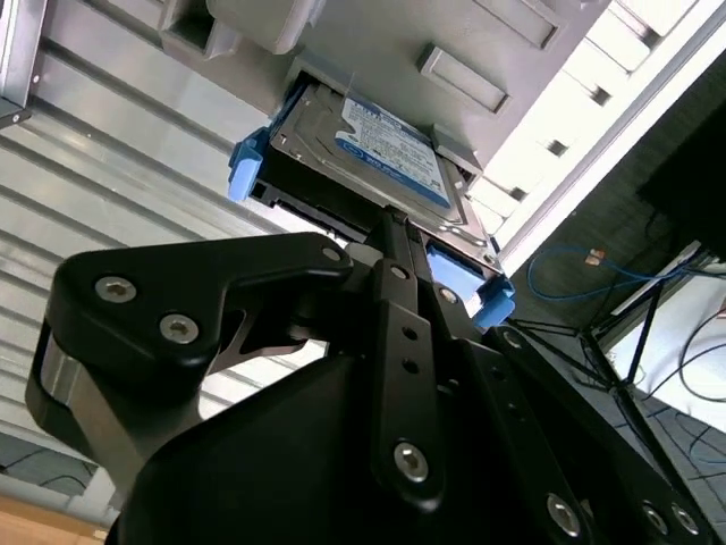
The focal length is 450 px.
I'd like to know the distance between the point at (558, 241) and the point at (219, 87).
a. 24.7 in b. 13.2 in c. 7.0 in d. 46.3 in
d
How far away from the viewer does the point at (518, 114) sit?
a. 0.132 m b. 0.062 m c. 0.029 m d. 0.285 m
d
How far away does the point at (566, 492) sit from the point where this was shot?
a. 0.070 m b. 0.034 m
a
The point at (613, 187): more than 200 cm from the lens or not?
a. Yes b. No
b
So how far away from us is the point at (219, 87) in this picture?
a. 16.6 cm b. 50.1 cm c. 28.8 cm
c
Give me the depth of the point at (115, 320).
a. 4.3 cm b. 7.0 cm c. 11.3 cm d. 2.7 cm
b
